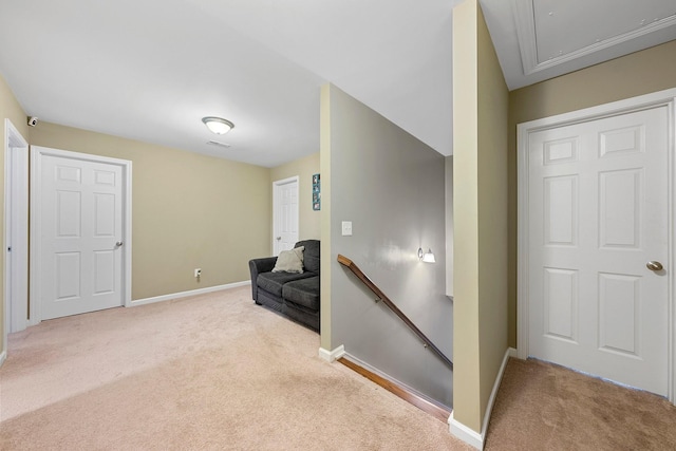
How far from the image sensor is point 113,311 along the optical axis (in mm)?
3201

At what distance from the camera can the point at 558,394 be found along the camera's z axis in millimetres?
1574

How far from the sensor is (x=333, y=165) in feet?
6.77

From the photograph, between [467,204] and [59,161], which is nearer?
[467,204]

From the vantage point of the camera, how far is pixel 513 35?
148 cm

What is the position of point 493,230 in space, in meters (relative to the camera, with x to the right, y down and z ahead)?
(1.00, 0.03, 1.55)

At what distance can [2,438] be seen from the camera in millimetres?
1261

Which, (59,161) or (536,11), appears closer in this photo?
(536,11)

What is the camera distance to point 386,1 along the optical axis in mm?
1310

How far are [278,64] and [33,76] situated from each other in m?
2.09

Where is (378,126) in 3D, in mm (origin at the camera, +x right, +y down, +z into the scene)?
(440, -1075, 2602)

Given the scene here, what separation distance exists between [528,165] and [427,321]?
256 centimetres

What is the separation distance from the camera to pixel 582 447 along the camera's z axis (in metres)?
1.20

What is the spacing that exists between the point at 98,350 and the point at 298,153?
3377 mm

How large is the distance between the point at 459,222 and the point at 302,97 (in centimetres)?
190

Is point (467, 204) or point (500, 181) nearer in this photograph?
point (467, 204)

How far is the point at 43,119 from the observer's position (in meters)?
2.80

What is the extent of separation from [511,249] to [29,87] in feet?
14.8

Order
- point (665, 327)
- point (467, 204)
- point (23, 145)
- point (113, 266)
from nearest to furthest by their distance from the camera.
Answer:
point (467, 204) → point (665, 327) → point (23, 145) → point (113, 266)

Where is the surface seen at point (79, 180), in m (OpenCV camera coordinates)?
(-3.33, -0.59, 3.10)

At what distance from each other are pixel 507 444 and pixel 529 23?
2306 millimetres

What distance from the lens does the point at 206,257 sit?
13.5ft

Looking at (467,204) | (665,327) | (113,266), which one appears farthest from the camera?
(113,266)
